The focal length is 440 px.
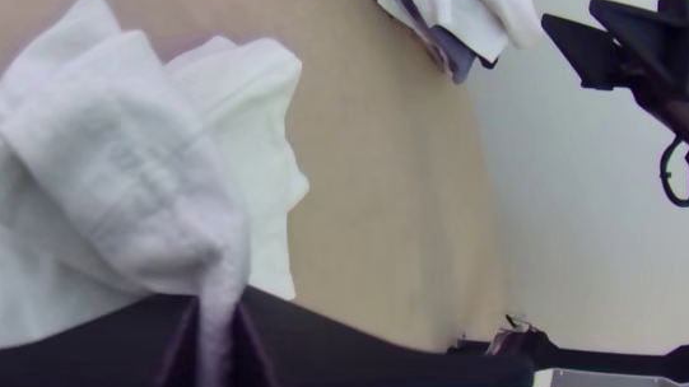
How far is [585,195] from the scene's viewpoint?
5.056ft

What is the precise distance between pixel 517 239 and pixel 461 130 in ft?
4.127

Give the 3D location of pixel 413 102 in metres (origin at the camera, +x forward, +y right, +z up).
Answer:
(0.526, 0.087, 0.108)

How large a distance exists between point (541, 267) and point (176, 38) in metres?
1.750

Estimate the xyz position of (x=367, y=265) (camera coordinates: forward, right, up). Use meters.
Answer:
(0.421, 0.024, -0.068)

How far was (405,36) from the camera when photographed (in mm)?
535

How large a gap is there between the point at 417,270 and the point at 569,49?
294 mm

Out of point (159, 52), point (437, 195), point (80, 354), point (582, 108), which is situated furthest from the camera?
point (582, 108)

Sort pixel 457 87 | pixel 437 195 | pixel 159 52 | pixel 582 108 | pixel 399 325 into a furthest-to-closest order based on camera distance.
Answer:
1. pixel 582 108
2. pixel 457 87
3. pixel 437 195
4. pixel 399 325
5. pixel 159 52

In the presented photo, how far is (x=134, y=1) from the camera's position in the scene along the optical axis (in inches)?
9.55

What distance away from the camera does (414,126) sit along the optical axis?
1.709 feet

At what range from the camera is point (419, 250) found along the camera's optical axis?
1.674 ft

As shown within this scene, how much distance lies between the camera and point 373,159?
44.2cm

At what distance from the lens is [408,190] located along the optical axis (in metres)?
0.495

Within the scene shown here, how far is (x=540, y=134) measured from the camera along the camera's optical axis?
162.6cm

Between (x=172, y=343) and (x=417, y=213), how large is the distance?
1.523 feet

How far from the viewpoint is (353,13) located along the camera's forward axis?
44.6cm

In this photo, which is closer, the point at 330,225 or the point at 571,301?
the point at 330,225

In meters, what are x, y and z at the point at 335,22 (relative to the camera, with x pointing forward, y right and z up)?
(0.416, -0.002, 0.169)

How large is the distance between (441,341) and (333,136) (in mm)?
331

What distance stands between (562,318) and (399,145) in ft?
5.071

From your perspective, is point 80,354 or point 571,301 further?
point 571,301

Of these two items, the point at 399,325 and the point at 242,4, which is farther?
the point at 399,325
